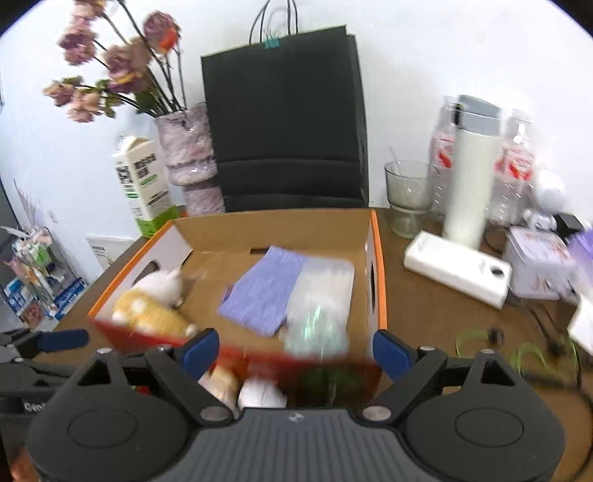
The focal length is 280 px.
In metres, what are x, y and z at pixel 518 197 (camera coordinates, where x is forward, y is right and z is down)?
(0.359, 0.387, -0.122)

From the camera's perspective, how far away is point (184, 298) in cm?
37.1

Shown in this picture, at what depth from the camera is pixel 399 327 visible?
0.948 ft

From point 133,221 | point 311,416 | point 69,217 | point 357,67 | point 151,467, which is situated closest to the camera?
point 151,467

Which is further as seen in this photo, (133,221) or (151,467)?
(133,221)

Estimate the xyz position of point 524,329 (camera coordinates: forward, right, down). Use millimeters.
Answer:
(245, 276, 75)

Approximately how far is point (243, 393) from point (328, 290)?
5.30 inches

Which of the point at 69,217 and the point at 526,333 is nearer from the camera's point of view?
the point at 526,333

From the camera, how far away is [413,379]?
7.0cm

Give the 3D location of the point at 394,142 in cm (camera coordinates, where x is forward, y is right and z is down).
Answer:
(43.2, 16.9, -22.0)

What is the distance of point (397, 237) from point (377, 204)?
12.1cm

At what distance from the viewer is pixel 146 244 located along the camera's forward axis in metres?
0.371

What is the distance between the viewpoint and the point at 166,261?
40.2 cm

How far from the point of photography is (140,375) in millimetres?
76

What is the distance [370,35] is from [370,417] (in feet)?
1.630

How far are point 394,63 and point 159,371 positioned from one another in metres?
0.493

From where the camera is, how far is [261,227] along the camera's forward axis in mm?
405

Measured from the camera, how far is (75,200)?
882mm

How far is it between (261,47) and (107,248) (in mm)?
1053

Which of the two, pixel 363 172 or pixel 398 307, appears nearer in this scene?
pixel 398 307

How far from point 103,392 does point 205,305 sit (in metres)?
0.310

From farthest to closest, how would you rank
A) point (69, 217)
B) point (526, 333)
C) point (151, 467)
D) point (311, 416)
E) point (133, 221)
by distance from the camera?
point (69, 217)
point (133, 221)
point (526, 333)
point (311, 416)
point (151, 467)

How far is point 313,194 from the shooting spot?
42.9 centimetres
